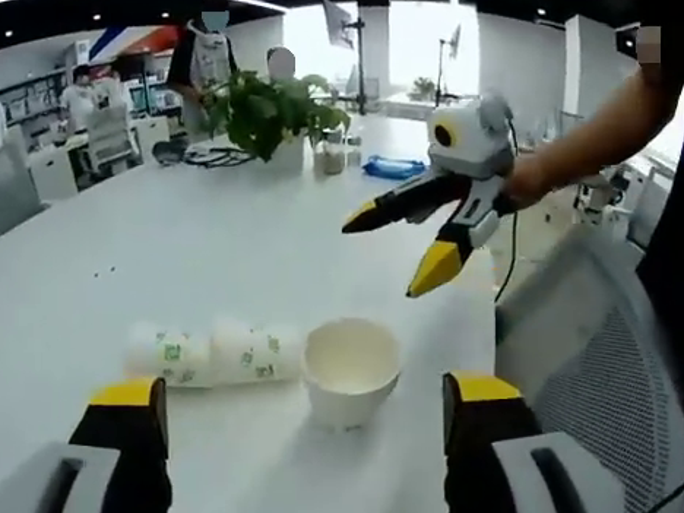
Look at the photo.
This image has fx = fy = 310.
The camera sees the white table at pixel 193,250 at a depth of 51 centimeters.
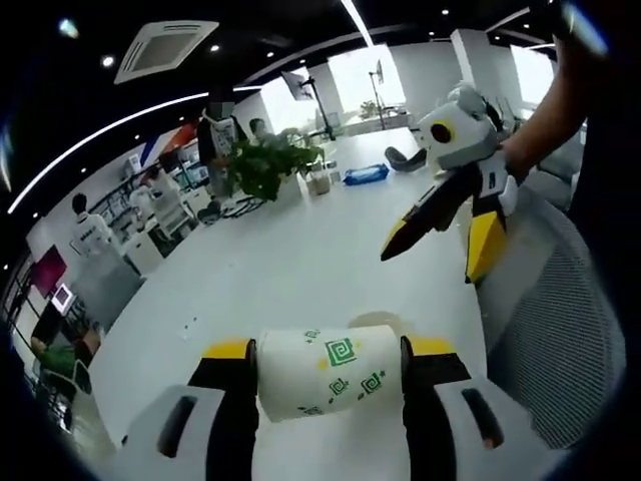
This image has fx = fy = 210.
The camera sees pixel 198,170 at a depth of 471 centimeters.
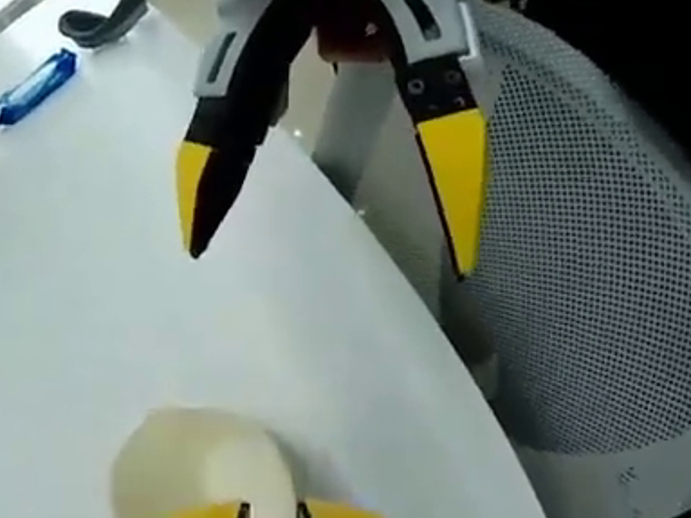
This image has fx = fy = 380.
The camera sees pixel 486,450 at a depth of 22 centimeters.
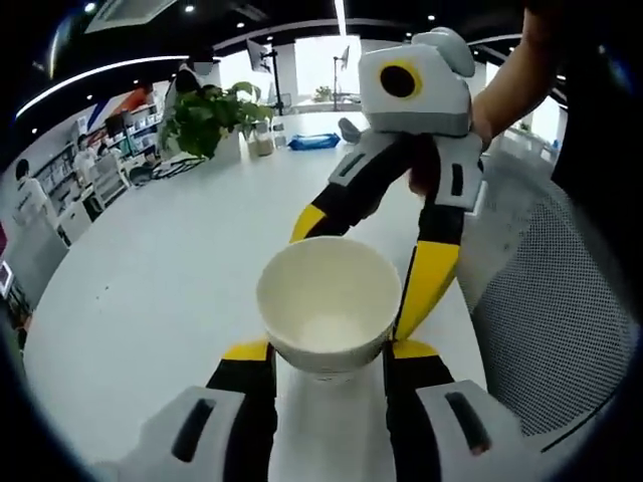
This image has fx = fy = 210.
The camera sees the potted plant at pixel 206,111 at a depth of 47 centimeters.
